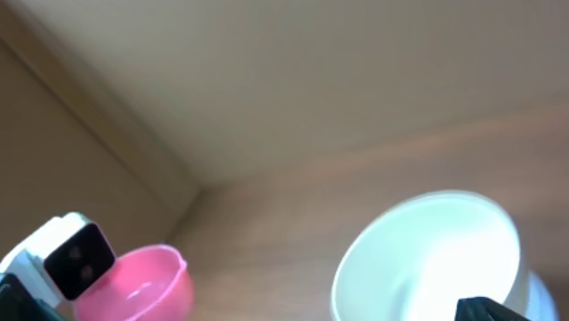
Input: What's the camera's distance to the point at 555,291 (m)? Number only.
Output: 0.432
Input: What's the camera's distance to the point at 165,286 (m)? Number only.
Output: 0.298
Input: What's the camera's distance to the point at 4,10 (m)? Number only.
Output: 0.919
Input: What's the camera's distance to the point at 156,14 (m)? Number only.
Output: 0.808
